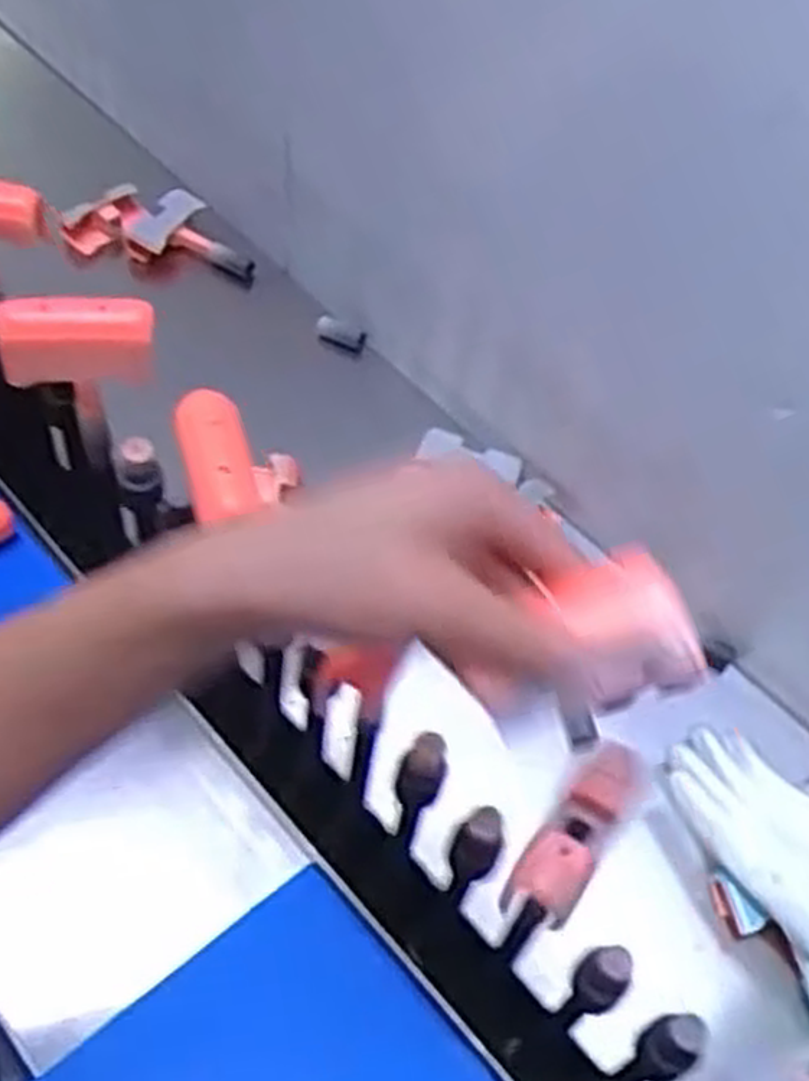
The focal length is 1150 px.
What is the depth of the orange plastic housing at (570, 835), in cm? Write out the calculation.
Edges: (606, 741), (507, 912)
Physical span ≈ 7.5 cm
Span in pixels = √((606 − 507)² + (912 − 741)²) = 198 px
Distance = focal length × physical span / span in pixels = 1150 × 7.5 / 198 = 43.6 cm
